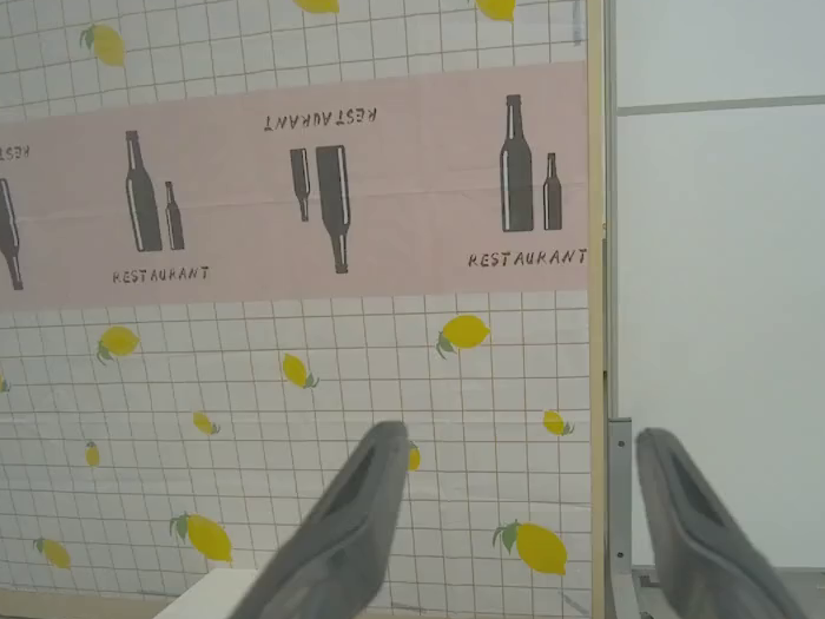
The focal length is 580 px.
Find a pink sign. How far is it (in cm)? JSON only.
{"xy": [382, 186], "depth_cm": 86.6}
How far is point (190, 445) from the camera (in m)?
1.005
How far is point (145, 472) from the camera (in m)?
1.033
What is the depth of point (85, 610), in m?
1.132
